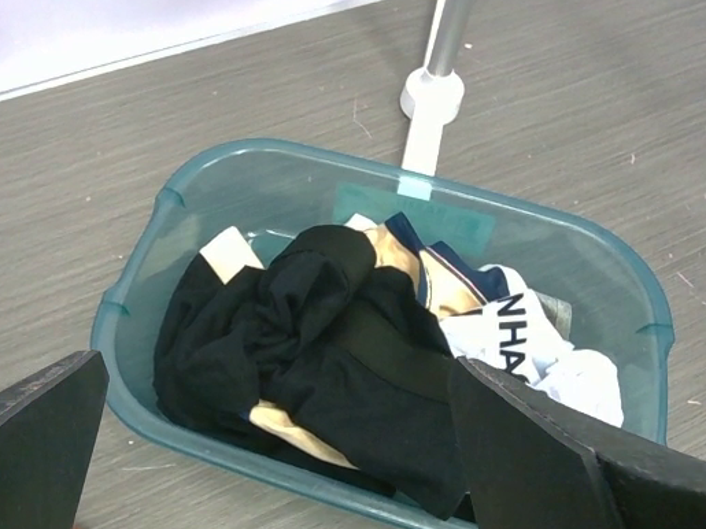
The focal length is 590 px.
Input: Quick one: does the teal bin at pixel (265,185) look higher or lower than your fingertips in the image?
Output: higher
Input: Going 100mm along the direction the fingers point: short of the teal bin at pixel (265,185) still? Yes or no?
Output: yes
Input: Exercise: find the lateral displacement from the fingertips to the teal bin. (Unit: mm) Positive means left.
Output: 12
